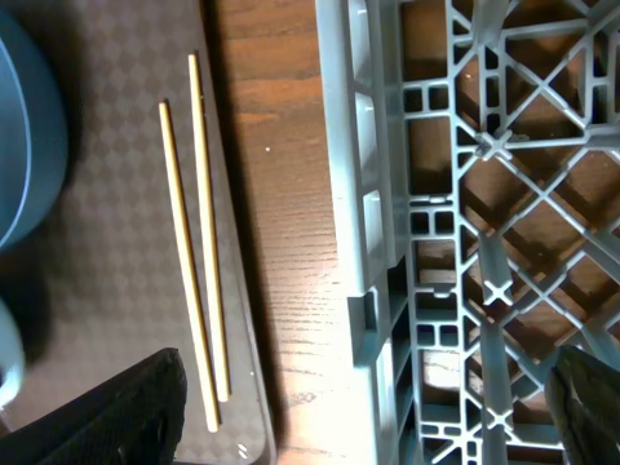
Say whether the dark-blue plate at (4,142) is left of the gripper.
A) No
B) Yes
B)

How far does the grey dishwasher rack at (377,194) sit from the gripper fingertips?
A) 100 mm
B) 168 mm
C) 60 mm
A)

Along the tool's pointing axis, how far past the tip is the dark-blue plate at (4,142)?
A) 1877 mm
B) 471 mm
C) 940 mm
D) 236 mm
D)

